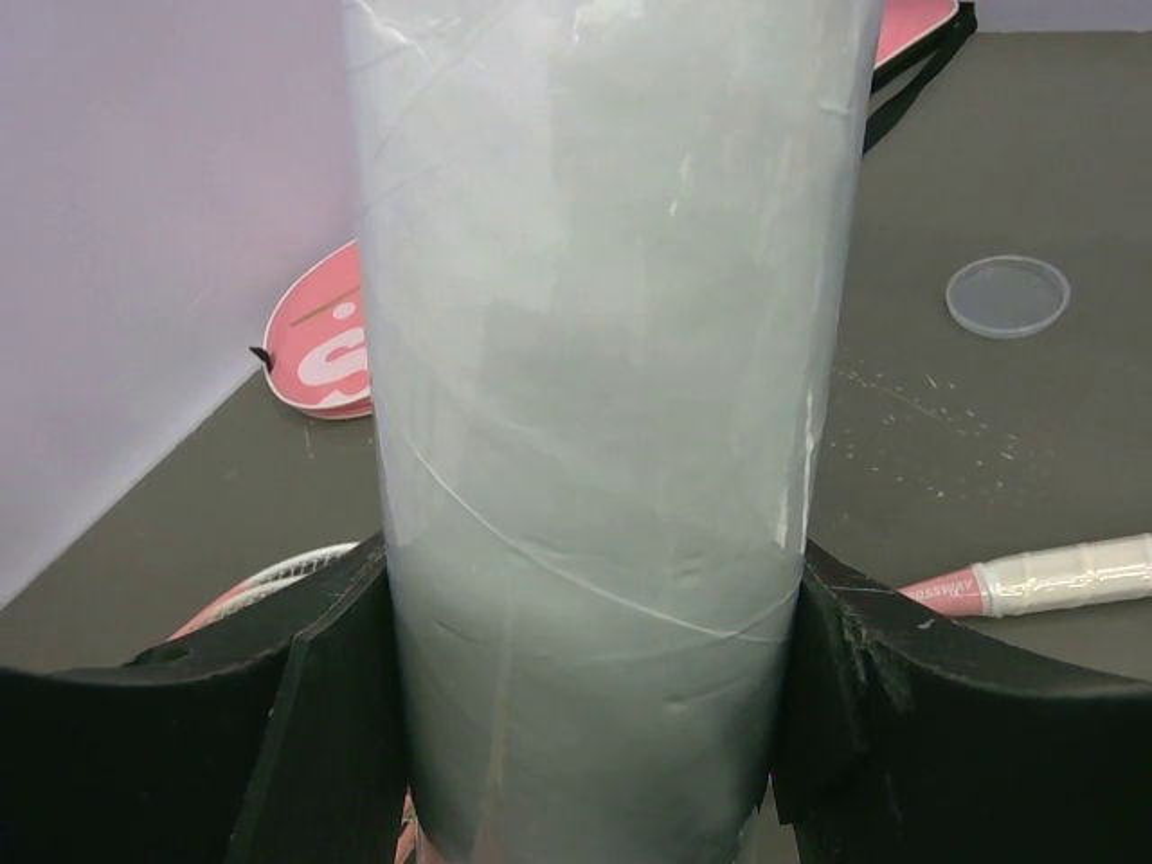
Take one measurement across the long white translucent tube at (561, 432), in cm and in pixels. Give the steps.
Real size ~ 5.3 cm
Opposite edges: (380, 432), (819, 432)
Apparent size = 819 - 380 = 439 px
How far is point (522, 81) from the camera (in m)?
0.062
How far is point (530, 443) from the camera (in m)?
0.072
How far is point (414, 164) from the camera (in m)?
0.068
